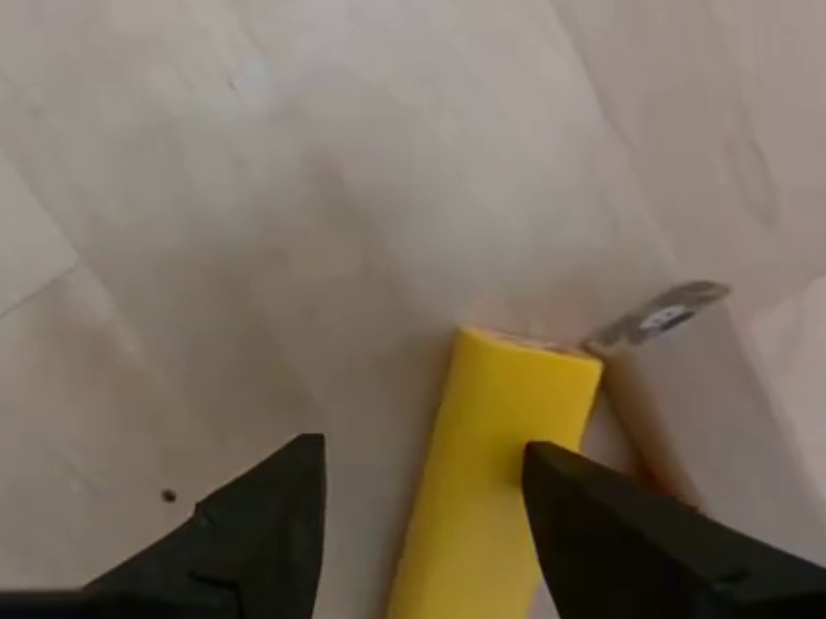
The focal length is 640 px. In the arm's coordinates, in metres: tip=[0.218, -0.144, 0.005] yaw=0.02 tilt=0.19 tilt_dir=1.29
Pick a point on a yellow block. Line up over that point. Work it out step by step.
Yellow block: pixel (491, 483)
Spot straight below the gripper: (419, 441)
Offset right in the image ≈ 0.012 m
Offset up in the image ≈ -0.006 m
Image right, in the arm's axes = (cos(yaw), sin(yaw)) = (cos(0.02), sin(0.02)) = (1.000, 0.020)
Image up, in the arm's axes = (-sin(yaw), cos(yaw)) = (-0.020, 1.000)
Move = offset right * image right + offset up * image up = 0.012 * (1.000, 0.020) + (-0.006) * (-0.020, 1.000) = (0.012, -0.006) m
New position = tip + move = (0.218, -0.144) + (0.012, -0.006) = (0.230, -0.150) m
Length of the move = sqrt(0.012^2 + (-0.006)^2) = 0.013 m
Lined up to begin with (within 0.02 m)? 0.013 < 0.02, so yes
